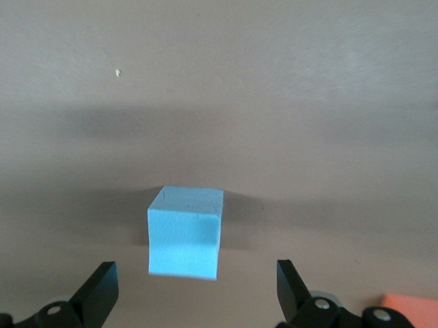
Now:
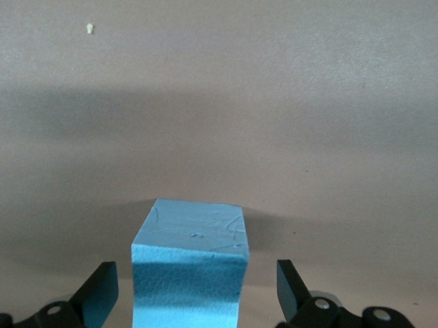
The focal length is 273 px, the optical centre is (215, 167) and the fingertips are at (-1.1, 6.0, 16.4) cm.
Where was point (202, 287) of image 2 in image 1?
[192, 236]
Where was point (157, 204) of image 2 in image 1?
[164, 188]
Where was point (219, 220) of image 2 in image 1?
[205, 197]
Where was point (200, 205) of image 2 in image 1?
[193, 189]
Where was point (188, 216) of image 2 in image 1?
[184, 195]
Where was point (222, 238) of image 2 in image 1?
[205, 207]
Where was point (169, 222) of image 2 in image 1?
[172, 198]
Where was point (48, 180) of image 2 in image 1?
[86, 172]
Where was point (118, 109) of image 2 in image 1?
[136, 124]
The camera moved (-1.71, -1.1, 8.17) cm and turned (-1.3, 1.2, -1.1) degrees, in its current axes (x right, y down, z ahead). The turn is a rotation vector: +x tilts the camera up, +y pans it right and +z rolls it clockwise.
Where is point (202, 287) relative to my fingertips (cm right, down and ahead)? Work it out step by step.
Match in image 1: (192, 236)
Lens distortion: small
With the camera's turn undone = (192, 236) rotated by (1.3, -1.2, 1.1) degrees = (185, 229)
Disparity in y = 229 − 287 = -58 px
Pixels from centre = 229 − 167 = 62 px
Depth = (focal length × move down − pixels from centre × move ahead) ÷ disparity = (273 × (-1.1) − 62 × 8.17) ÷ (-58) = (-300.3 − 506.54) ÷ (-58) = -806.84 ÷ (-58) = 13.9 cm
Right of the camera = (x − centre x) × depth ÷ focal length = (202 − 215) × 13.9 ÷ 273 = -0.7 cm
Down from the camera = (y − centre y) × depth ÷ focal length = (287 − 167) × 13.9 ÷ 273 = 6.1 cm
From the fingertips = (right, down, depth) − fingertips = (-0.7, 6.1, 13.9) − (-1.1, 6.0, 16.4) = (0.4, 0.1, -2.5) cm
Is that point where the fingertips would close? yes
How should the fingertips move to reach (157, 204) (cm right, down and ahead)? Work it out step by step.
Match in image 1: (164, 188)
Lens distortion: small
With the camera's turn undone = (164, 188) rotated by (1.3, -1.2, 1.1) degrees = (158, 181)
Disparity in y = 181 − 204 = -23 px
Pixels from centre = 181 − 167 = 14 px
Depth = (focal length × move down − pixels from centre × move ahead) ÷ disparity = (273 × (-1.1) − 14 × 8.17) ÷ (-23) = (-300.3 − 114.38) ÷ (-23) = -414.68 ÷ (-23) = 18.0 cm
Right of the camera = (x − centre x) × depth ÷ focal length = (157 − 215) × 18.0 ÷ 273 = -3.8 cm
Down from the camera = (y − centre y) × depth ÷ focal length = (204 − 167) × 18.0 ÷ 273 = 2.4 cm
From the fingertips = (right, down, depth) − fingertips = (-3.8, 2.4, 18.0) − (-1.1, 6.0, 16.4) = (-2.7, -3.6, 1.6) cm
Is that point where the fingertips would close? no
